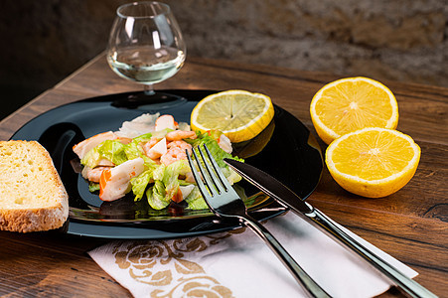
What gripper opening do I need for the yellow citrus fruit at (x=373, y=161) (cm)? 7.2 centimetres
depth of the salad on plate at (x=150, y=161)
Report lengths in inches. 22.9 inches
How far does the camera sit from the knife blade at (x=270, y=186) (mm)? 551 millimetres
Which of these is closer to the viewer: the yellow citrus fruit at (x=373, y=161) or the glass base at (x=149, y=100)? the yellow citrus fruit
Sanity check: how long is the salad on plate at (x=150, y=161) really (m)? 0.126 metres
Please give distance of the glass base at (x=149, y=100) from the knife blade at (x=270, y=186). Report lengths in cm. 21.7 centimetres
